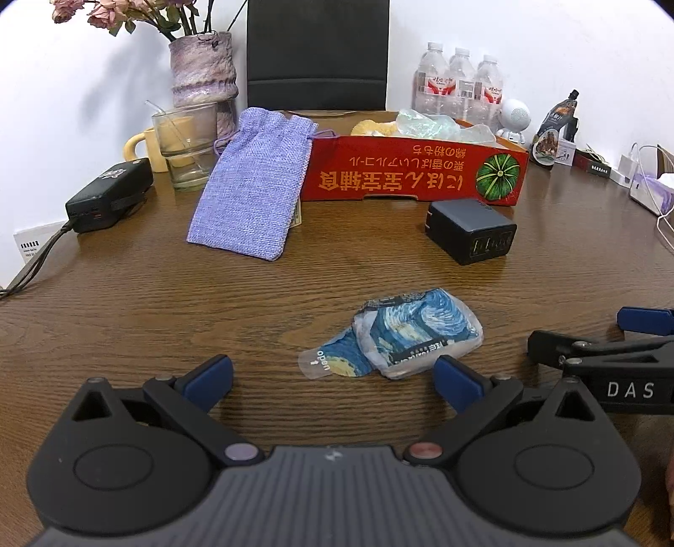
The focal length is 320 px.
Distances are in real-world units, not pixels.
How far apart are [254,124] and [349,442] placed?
0.263 metres

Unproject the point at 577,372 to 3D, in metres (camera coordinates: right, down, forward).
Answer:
(0.093, 0.034, 0.090)

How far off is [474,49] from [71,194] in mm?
1107

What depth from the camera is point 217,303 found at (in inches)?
7.70

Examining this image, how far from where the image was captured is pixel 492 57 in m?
0.502

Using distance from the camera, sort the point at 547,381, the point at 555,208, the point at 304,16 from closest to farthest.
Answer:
the point at 547,381 → the point at 555,208 → the point at 304,16

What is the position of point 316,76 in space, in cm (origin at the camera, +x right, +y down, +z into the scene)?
(-3.4, -36.7, 47.1)

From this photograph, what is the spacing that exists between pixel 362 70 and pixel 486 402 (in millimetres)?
567

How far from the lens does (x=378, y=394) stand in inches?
5.71

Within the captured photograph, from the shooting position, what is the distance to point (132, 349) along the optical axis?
160 millimetres

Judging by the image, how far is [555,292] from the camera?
20.6cm

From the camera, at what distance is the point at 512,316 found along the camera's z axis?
0.187 meters

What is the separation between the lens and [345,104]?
1.660 ft

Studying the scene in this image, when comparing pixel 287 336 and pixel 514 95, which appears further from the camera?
pixel 514 95

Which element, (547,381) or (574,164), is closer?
(547,381)

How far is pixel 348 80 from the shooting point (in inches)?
18.79

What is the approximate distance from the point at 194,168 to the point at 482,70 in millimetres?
635

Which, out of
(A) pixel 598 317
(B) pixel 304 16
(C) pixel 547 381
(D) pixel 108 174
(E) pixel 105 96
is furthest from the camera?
(E) pixel 105 96

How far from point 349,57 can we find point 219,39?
243mm

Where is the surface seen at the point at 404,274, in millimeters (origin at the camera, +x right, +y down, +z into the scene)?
(49, -6, 221)

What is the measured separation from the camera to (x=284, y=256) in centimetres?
23.8

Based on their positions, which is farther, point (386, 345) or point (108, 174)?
point (108, 174)

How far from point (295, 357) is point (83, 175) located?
87.2 cm
